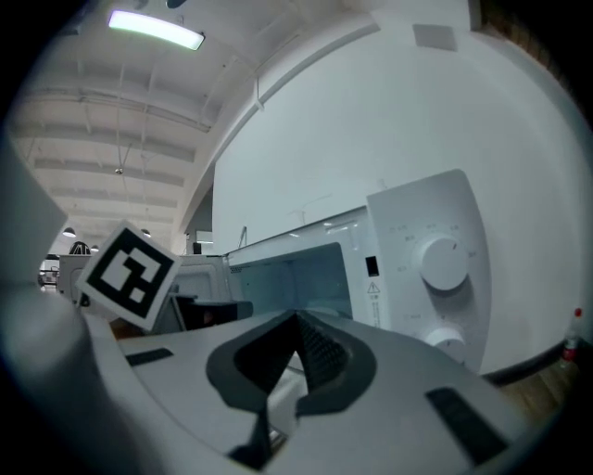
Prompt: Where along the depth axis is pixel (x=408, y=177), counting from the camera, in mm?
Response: 360

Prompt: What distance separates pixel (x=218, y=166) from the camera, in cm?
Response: 147.7

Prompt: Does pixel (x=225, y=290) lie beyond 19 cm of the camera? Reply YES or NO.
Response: YES.

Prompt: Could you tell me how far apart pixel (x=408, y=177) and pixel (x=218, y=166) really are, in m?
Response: 1.881

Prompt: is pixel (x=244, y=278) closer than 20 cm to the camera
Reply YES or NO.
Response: NO.

